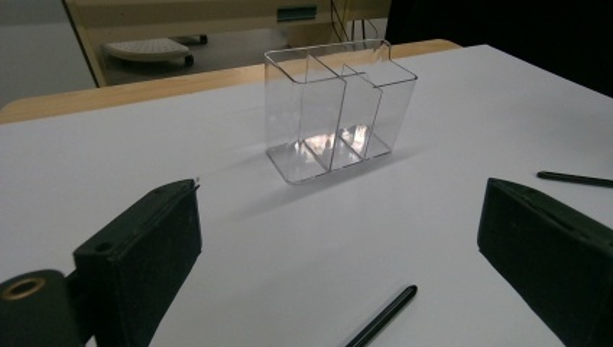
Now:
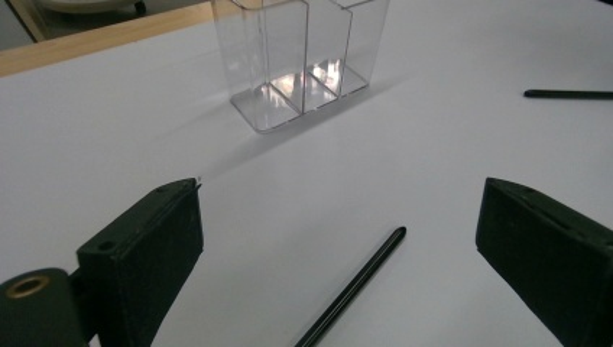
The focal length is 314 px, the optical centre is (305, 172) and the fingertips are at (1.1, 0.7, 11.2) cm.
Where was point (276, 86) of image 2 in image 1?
[308, 143]
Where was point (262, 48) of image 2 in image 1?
[302, 112]
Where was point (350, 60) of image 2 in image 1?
[377, 128]
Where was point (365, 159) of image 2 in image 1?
[382, 218]
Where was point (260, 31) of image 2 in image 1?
[303, 98]
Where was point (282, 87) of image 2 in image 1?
[313, 145]
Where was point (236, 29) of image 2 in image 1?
[282, 93]
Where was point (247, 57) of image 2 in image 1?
[288, 117]
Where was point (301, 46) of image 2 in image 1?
[335, 114]
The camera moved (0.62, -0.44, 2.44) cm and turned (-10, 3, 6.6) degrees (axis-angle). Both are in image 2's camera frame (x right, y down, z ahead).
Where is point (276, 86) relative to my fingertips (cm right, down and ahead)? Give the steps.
Match in image 1: (308, 143)
Lens distortion: small
Without the rotation = (308, 143) rotated by (10, -3, -6.6) degrees = (285, 87)
Shift in x = 285 - 276 = 9 px, too small to triangulate
Depth by eye ~ 23.1 cm
Right of the camera = (x - centre x) * depth / focal length = (276 - 305) * 23.1 / 314 = -2.1 cm
Down from the camera = (y - centre y) * depth / focal length = (86 - 172) * 23.1 / 314 = -6.3 cm
From the fingertips = (right, down, depth) - fingertips = (-2.1, -6.3, 23.1) - (1.1, 0.7, 11.2) = (-3.2, -7.0, 11.9) cm
Between the fingers? no
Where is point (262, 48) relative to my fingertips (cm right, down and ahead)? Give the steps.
Match in image 1: (302, 112)
Lens distortion: small, but the parallax is too slight for a reliable depth
Depth by eye ~ 20.2 cm
Right of the camera = (x - centre x) * depth / focal length = (262 - 305) * 20.2 / 314 = -2.8 cm
Down from the camera = (y - centre y) * depth / focal length = (48 - 172) * 20.2 / 314 = -8.0 cm
From the fingertips = (right, down, depth) - fingertips = (-2.8, -8.0, 20.2) - (1.1, 0.7, 11.2) = (-3.9, -8.7, 9.0) cm
Between the fingers? no
